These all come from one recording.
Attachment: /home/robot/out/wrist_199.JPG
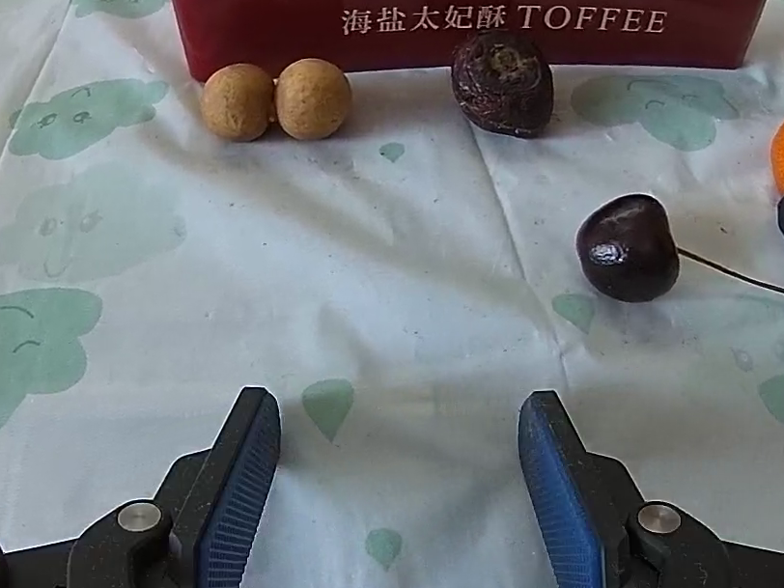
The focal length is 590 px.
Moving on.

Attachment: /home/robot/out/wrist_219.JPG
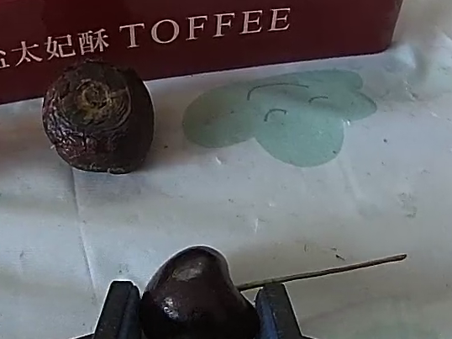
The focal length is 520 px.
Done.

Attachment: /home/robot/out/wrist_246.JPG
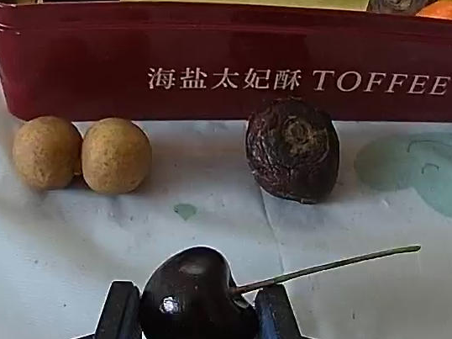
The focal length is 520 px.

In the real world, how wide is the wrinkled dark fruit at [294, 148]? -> Side to side, the width of the wrinkled dark fruit at [294, 148] is about 3.2 centimetres.
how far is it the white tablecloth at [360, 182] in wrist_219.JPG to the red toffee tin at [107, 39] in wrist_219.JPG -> The distance separating the white tablecloth at [360, 182] in wrist_219.JPG and the red toffee tin at [107, 39] in wrist_219.JPG is roughly 9.6 centimetres.
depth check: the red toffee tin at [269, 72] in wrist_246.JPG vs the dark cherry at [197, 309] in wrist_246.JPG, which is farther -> Depth comparison of the red toffee tin at [269, 72] in wrist_246.JPG and the dark cherry at [197, 309] in wrist_246.JPG: the farther is the red toffee tin.
